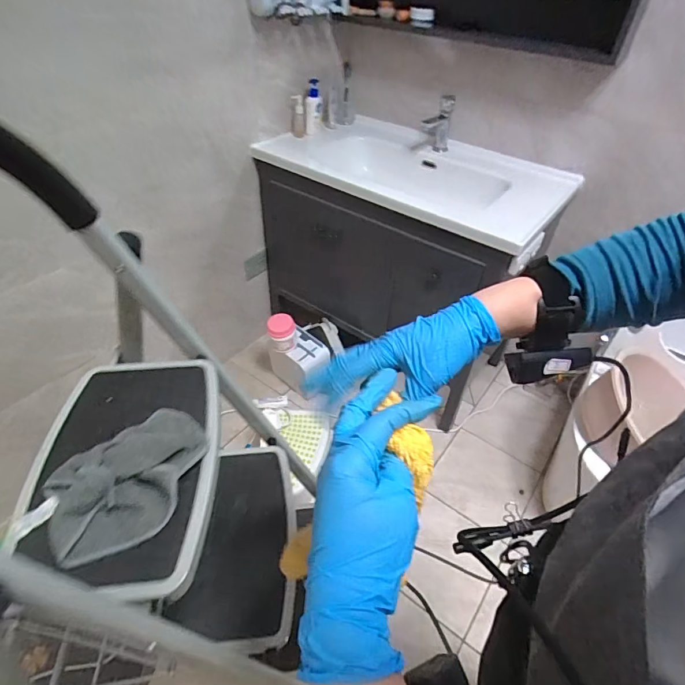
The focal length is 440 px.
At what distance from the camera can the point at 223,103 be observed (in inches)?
45.26

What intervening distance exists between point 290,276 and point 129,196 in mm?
597

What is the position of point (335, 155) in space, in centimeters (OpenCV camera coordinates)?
(-2.0, -57.0, 132.8)

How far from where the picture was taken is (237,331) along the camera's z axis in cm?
161.2

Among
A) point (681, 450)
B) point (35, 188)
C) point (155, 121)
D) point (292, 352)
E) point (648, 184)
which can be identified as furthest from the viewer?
point (292, 352)

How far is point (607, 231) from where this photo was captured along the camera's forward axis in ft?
4.245

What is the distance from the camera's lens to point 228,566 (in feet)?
2.129

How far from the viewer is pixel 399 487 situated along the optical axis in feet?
0.841

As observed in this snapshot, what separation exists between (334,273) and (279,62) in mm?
611

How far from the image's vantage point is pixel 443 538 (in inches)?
51.91

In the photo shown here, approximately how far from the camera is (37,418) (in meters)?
1.140

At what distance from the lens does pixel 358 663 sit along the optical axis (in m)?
0.204

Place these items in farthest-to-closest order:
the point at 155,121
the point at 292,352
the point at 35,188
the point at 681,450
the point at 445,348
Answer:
the point at 292,352
the point at 155,121
the point at 35,188
the point at 445,348
the point at 681,450

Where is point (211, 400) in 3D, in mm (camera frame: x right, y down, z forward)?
(-173, 76, 574)

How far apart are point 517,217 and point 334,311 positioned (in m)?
0.665

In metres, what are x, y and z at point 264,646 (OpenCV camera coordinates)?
(-0.102, 0.395, 0.568)

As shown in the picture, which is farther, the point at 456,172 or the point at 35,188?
the point at 456,172

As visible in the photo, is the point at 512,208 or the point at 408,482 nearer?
the point at 408,482

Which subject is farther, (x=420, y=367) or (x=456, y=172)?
(x=456, y=172)

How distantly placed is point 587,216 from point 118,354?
127.1cm

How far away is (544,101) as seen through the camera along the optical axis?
1.150 metres

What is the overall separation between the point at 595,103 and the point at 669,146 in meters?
0.213

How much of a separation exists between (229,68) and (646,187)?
113.2cm
